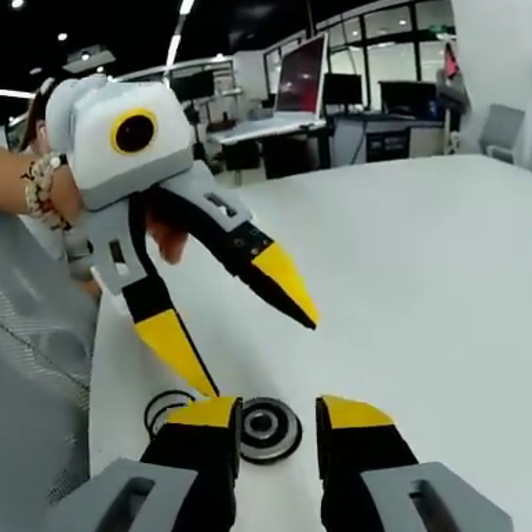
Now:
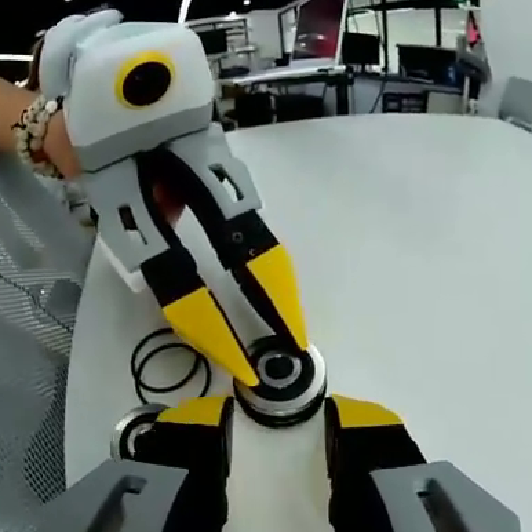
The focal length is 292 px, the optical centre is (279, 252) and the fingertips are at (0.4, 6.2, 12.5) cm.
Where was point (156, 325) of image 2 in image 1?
[164, 388]
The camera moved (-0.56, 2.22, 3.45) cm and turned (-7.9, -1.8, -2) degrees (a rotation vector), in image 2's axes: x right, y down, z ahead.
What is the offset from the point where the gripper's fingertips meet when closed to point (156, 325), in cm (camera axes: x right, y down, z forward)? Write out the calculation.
Match in image 1: (164, 388)
Lens distortion: too large to triangulate
Depth by eye ≈ 17.1 cm
Right of the camera ≈ -7.9 cm
Down from the camera ≈ 4.7 cm
Offset = (right, down, depth) − fingertips = (-7.9, 4.7, 17.1) − (0.4, 6.2, 12.5) = (-8.3, -1.5, 4.6) cm
Would the fingertips close on that exact spot? no
